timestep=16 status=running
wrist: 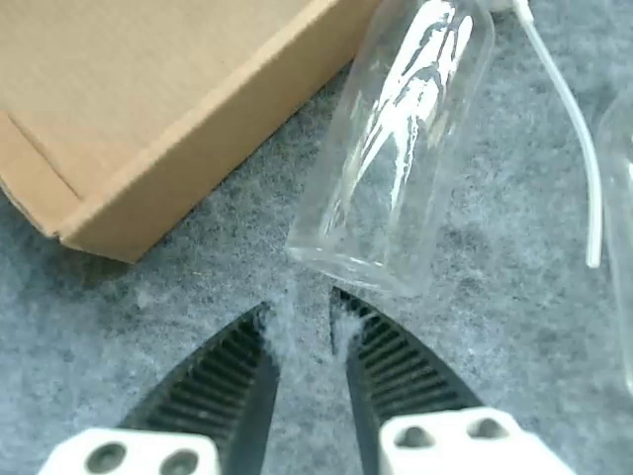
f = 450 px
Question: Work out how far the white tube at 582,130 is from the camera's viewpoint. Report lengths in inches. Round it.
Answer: 6

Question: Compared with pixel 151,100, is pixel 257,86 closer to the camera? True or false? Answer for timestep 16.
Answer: true

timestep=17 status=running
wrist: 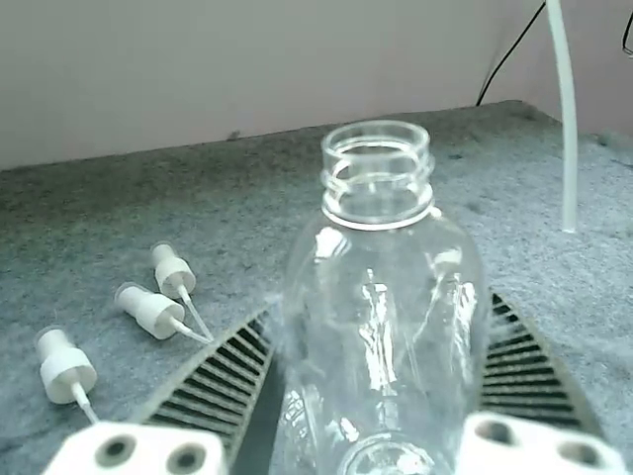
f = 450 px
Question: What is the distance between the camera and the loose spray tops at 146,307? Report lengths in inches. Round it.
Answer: 10

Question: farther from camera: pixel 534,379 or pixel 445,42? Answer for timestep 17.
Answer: pixel 445,42

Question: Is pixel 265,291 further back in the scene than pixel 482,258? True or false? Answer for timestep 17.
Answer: false

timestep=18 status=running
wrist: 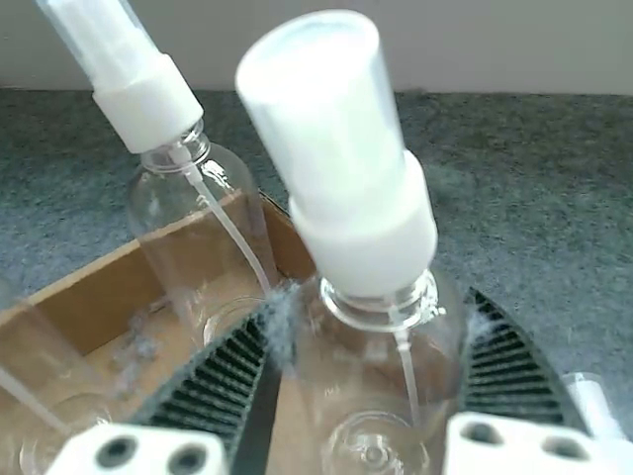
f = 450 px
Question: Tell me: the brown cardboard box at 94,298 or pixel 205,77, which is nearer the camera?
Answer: brown cardboard box at 94,298

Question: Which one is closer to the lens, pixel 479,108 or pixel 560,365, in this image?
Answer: pixel 560,365

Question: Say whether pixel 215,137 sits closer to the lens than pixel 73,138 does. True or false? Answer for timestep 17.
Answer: false

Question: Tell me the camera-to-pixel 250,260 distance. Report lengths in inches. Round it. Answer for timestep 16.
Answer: 6

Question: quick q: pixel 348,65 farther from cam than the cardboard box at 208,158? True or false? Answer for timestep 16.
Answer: true

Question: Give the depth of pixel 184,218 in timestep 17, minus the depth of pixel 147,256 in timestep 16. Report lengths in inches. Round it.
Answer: 8

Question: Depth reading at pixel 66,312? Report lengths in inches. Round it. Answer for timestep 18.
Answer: 7

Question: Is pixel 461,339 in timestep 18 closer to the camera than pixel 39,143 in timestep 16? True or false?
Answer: true

